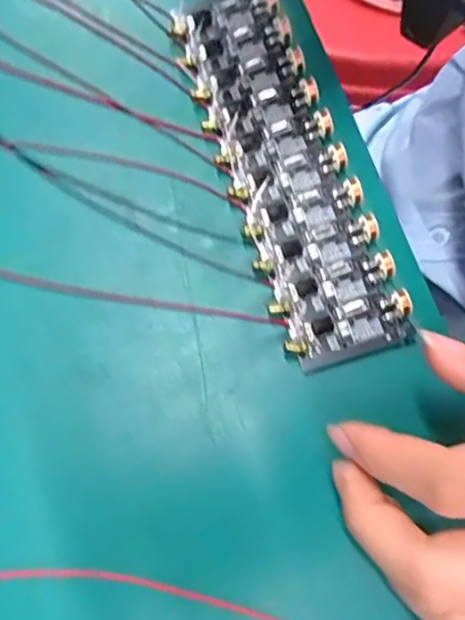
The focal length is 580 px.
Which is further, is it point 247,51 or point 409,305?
point 247,51

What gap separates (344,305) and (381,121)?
311 mm

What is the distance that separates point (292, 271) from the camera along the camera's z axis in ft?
0.696

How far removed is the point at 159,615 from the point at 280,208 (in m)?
0.146

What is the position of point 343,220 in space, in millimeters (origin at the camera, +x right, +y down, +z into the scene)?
(42, -33, 218)

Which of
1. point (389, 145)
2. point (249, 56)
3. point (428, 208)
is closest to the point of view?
point (249, 56)

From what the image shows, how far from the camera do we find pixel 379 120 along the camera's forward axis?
0.471 meters

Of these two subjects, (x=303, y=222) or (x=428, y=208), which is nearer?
(x=303, y=222)

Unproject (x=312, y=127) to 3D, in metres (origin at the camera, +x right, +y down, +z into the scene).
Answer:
(0.032, -0.070, 0.233)

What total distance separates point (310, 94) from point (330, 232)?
59mm

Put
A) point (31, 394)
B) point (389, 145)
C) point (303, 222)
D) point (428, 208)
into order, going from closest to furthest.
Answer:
point (31, 394) → point (303, 222) → point (428, 208) → point (389, 145)

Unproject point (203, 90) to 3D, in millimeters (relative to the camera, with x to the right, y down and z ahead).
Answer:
(-11, -87, 244)

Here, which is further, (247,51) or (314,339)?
(247,51)

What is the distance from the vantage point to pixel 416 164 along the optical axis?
35.3cm

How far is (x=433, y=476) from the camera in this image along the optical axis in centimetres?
14.5

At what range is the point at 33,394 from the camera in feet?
0.653

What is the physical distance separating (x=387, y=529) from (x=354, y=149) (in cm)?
14.4

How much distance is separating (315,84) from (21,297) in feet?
0.454

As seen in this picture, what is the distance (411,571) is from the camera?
13.9cm

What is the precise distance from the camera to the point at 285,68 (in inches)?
9.63

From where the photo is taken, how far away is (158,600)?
6.86 inches

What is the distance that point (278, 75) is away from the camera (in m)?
0.243

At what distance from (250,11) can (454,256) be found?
0.533ft
